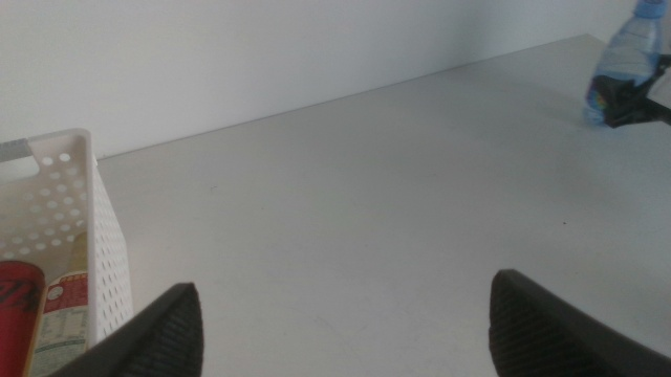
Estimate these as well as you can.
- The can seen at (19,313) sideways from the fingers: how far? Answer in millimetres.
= 265 to the left
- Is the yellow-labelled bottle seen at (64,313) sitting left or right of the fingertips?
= left
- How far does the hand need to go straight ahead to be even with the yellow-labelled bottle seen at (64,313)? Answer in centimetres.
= 20.4
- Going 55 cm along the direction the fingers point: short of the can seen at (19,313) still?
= Nope
